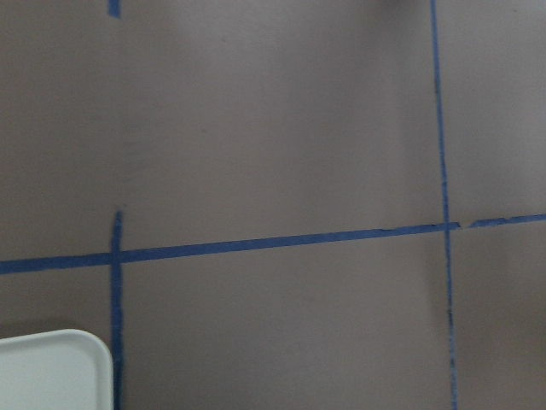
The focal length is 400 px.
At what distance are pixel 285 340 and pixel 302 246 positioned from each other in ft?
0.314

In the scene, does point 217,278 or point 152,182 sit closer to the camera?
point 152,182

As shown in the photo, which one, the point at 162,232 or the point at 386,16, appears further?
the point at 386,16

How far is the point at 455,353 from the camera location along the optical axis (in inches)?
20.15

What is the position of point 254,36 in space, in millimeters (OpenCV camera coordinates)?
(-19, -173, 401)

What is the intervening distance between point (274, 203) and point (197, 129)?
104 mm

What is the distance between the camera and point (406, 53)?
500 mm

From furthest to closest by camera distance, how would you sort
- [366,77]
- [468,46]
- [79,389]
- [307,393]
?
[468,46] → [366,77] → [307,393] → [79,389]

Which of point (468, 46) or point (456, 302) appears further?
point (468, 46)

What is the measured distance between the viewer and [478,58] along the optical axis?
567 mm

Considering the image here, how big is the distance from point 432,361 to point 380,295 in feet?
0.397

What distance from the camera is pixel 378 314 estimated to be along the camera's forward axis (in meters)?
0.456

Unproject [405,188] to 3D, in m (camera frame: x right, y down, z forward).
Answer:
(0.162, -0.023, 0.487)

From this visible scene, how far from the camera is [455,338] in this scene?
0.513m

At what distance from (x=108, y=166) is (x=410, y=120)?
1.178ft

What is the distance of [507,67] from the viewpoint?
0.598 metres

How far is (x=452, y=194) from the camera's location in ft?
1.727

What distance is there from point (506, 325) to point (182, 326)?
1.533 feet

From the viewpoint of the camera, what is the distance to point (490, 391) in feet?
1.771

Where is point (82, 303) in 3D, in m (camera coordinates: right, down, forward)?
(-0.152, 0.077, 0.316)

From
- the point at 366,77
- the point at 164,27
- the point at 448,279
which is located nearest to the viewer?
the point at 164,27

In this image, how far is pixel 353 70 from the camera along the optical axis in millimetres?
458

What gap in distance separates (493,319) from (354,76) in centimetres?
38.6
